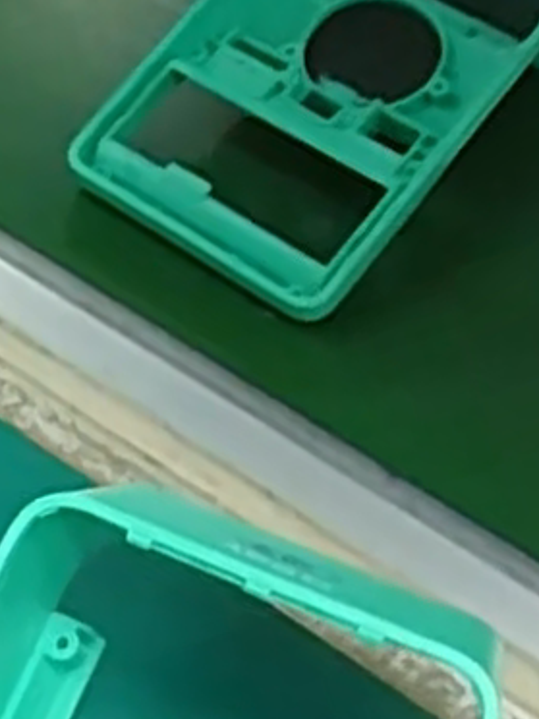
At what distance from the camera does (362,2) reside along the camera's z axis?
377 mm

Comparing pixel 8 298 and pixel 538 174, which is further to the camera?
pixel 538 174

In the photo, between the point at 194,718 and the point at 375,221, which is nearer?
the point at 194,718

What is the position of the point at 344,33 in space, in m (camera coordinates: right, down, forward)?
(0.020, -0.087, 0.375)

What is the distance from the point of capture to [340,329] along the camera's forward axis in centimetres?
32.7

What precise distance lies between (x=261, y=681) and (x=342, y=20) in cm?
19.0

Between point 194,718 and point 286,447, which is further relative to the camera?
point 286,447

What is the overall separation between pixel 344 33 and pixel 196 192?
2.83 inches

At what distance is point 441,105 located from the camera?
355 mm

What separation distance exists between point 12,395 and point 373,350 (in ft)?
0.278

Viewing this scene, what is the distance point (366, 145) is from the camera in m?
0.342

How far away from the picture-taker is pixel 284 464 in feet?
0.983

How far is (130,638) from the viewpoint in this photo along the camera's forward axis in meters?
0.265

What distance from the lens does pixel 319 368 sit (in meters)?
0.321

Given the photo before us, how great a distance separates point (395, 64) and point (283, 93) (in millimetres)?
36

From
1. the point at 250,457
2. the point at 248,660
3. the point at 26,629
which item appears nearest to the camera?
the point at 26,629

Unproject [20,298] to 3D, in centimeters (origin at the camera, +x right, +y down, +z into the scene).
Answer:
(-5.8, -1.4, 32.1)

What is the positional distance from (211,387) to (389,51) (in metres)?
0.115

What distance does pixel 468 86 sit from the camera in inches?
13.89

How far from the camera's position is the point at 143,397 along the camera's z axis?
307mm

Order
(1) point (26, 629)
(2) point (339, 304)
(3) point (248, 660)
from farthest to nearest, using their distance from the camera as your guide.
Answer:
(2) point (339, 304) → (3) point (248, 660) → (1) point (26, 629)

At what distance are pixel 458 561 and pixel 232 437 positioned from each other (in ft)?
0.180

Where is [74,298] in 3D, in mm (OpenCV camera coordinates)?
(-46, -14, 327)
